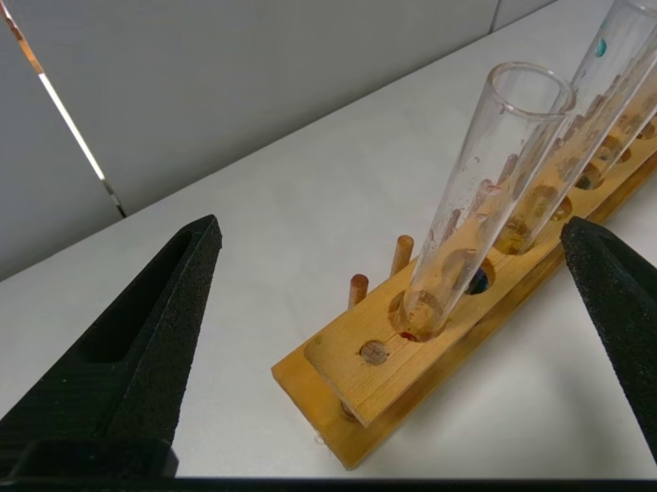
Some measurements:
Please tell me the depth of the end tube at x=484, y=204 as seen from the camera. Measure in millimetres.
107 millimetres
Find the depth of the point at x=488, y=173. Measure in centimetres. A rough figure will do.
10 centimetres
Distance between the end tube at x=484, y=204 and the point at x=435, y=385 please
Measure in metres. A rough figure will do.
0.15 metres
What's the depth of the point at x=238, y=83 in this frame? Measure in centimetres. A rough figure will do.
31 centimetres
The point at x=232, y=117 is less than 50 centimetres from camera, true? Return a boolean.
true
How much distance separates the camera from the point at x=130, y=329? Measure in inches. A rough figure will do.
3 inches
